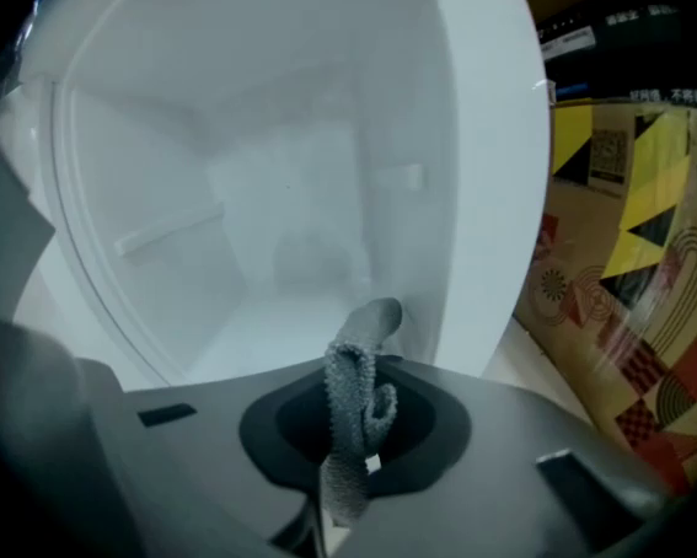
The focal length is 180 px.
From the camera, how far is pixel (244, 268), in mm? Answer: 237 mm
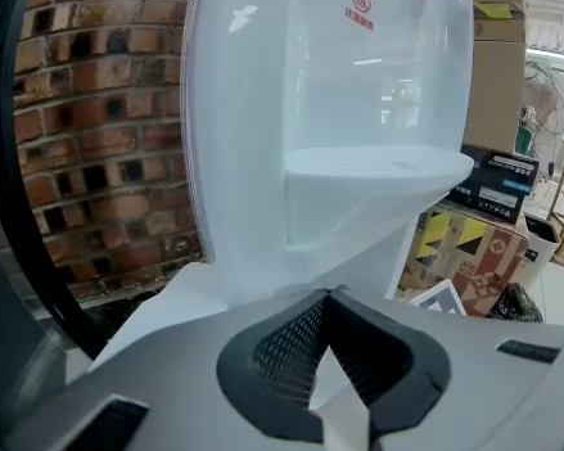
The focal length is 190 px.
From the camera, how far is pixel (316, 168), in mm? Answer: 68 mm
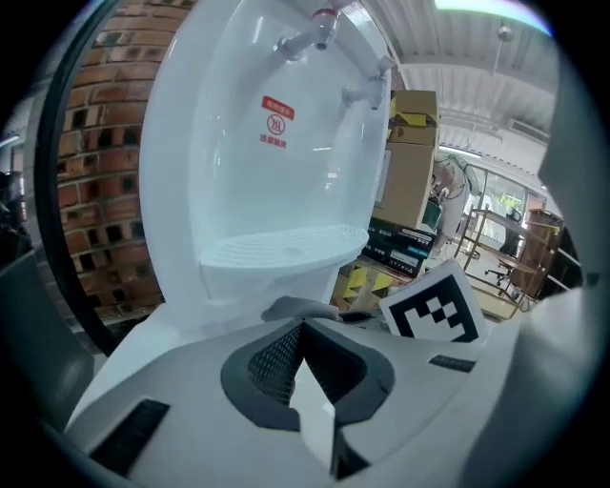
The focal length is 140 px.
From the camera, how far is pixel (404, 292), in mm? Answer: 96 mm
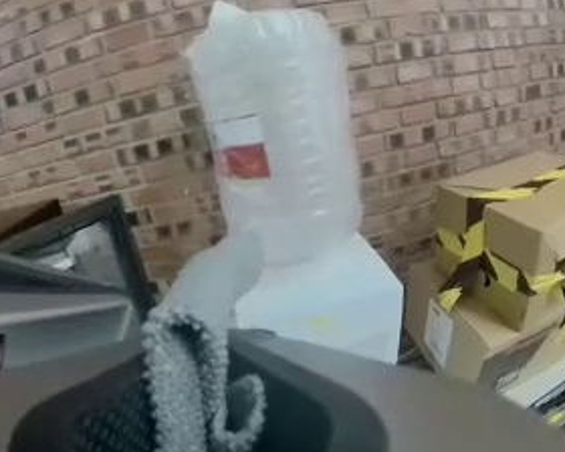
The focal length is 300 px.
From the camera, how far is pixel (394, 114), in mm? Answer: 793 mm
